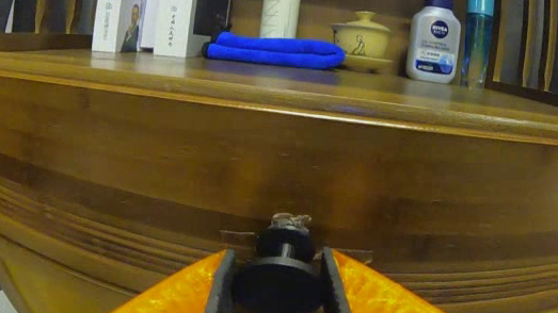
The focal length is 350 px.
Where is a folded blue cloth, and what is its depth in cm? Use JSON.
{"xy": [274, 52], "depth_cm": 32.6}
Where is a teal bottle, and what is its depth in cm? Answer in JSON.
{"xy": [478, 36], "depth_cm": 37.9}
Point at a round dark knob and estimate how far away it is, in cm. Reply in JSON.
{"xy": [279, 276], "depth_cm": 11.9}
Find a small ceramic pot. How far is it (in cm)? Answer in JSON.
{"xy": [362, 39], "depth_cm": 38.4}
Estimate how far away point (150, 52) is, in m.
0.325
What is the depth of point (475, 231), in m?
0.145
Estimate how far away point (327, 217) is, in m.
0.150
